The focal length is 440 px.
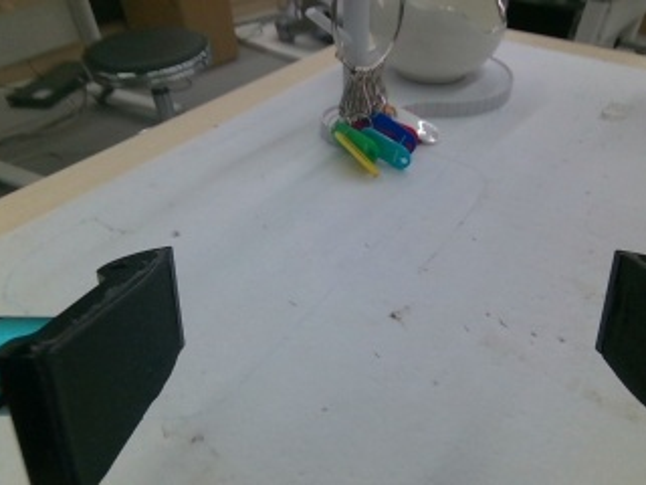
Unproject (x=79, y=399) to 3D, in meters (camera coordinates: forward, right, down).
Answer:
(0.058, -0.031, 0.020)

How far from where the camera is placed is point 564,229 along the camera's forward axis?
0.29 metres

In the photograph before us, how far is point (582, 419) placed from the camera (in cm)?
19.4

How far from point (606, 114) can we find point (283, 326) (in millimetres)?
393

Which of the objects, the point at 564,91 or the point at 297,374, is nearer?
the point at 297,374

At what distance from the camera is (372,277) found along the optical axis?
0.26 metres

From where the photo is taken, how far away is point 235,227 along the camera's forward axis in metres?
0.30

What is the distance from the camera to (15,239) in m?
0.30

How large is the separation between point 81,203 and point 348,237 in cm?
19.5

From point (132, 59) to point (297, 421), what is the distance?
109.3 centimetres

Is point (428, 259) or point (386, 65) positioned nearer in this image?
point (428, 259)

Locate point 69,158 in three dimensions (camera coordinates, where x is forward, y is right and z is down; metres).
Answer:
(1.554, -0.874, -0.290)

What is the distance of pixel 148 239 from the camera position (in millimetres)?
294

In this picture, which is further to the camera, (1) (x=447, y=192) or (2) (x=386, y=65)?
(2) (x=386, y=65)

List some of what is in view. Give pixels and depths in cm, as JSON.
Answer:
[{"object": "key tags", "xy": [368, 146], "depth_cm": 34.5}]

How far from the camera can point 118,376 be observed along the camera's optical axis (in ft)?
0.22

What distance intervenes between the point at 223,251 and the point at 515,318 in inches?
7.10

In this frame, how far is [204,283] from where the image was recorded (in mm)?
263
